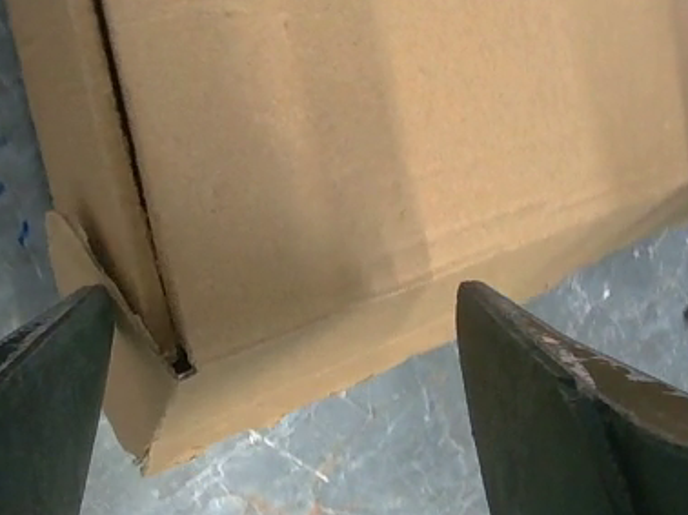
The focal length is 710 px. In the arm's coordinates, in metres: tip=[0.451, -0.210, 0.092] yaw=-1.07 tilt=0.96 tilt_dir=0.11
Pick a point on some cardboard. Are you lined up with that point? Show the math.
Cardboard: pixel (374, 40)
Going straight down, the gripper lands at: (274, 299)
Error right in the picture ~ 0.024 m
Error up in the picture ~ 0.056 m
Picture right, in the arm's axes = (cos(yaw), sin(yaw)) = (cos(-1.07), sin(-1.07)) = (0.480, -0.877)
Picture up, in the arm's axes = (-sin(yaw), cos(yaw)) = (0.877, 0.480)
Move = error right * picture right + error up * picture up = 0.024 * (0.480, -0.877) + 0.056 * (0.877, 0.480) = (0.061, 0.006) m
New position = tip + move = (0.451, -0.210) + (0.061, 0.006) = (0.512, -0.204) m
Distance to move = sqrt(0.061**2 + 0.006**2) = 0.061 m
Lined up (within 0.02 m)? 0.061 >= 0.02, so no
